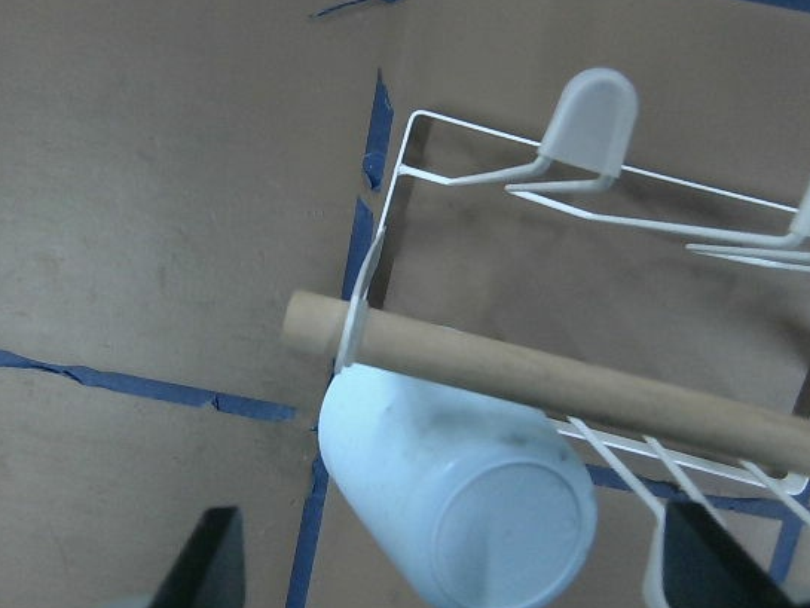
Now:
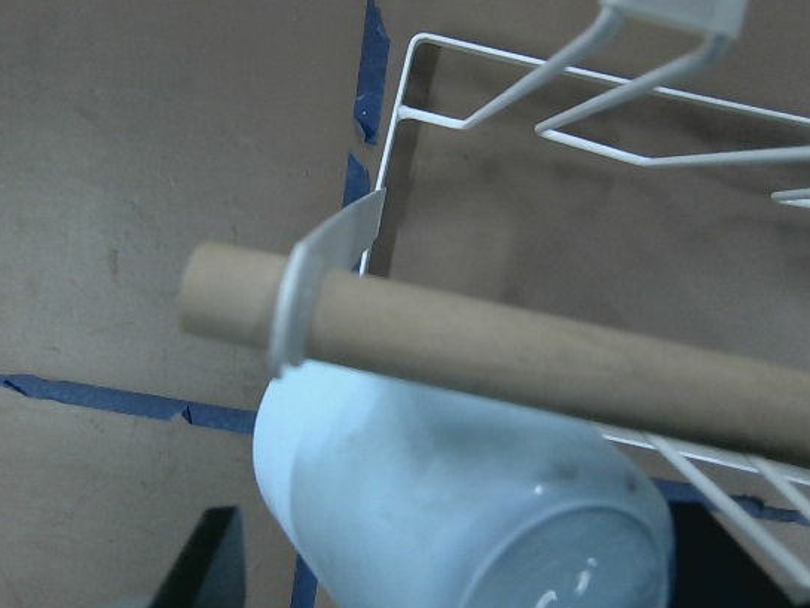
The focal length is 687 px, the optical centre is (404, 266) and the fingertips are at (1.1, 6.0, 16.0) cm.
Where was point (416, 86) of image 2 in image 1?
[413, 148]
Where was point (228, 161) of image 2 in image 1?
[259, 199]
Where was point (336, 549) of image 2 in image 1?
[368, 479]
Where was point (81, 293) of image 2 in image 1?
[132, 301]
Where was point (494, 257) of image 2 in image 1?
[470, 284]
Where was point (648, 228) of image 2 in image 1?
[591, 266]
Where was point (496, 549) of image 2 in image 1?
[466, 480]
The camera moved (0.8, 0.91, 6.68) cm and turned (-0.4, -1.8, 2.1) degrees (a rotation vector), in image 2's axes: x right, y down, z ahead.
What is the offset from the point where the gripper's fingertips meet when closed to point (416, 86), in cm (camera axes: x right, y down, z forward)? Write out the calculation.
Same point in image 1: (413, 148)
Lens distortion: small
Without the rotation = (413, 148) rotated by (0.4, 1.8, -2.1) degrees = (430, 142)
Disparity in y = 142 - 86 = 56 px
Pixels from centre = 142 - 266 = -124 px
Depth = (focal length * move down - pixels from centre * move ahead) / disparity = (687 * 0.91 - (-124) * 6.68) / 56 = (625.17 - (-828.32)) / 56 = 1453.49 / 56 = 26.0 cm
Right of the camera = (x - centre x) * depth / focal length = (416 - 404) * 26.0 / 687 = 0.5 cm
Down from the camera = (y - centre y) * depth / focal length = (86 - 266) * 26.0 / 687 = -6.8 cm
Offset = (right, down, depth) - fingertips = (0.5, -6.8, 26.0) - (1.1, 6.0, 16.0) = (-0.6, -12.8, 10.0) cm
Between the fingers? no
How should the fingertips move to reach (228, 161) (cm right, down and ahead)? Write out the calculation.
Same point in image 1: (259, 199)
Lens distortion: small
Without the rotation = (259, 199) rotated by (0.4, 1.8, -2.1) degrees = (279, 200)
Disparity in x = 279 - 228 = 51 px
Pixels from centre = 279 - 404 = -125 px
Depth = (focal length * move right - pixels from centre * move ahead) / disparity = (687 * 0.8 - (-125) * 6.68) / 51 = (549.6 - (-835)) / 51 = 1384.6 / 51 = 27.1 cm
Right of the camera = (x - centre x) * depth / focal length = (228 - 404) * 27.1 / 687 = -6.9 cm
Down from the camera = (y - centre y) * depth / focal length = (161 - 266) * 27.1 / 687 = -4.1 cm
Offset = (right, down, depth) - fingertips = (-6.9, -4.1, 27.1) - (1.1, 6.0, 16.0) = (-8.0, -10.1, 11.1) cm
Between the fingers? no
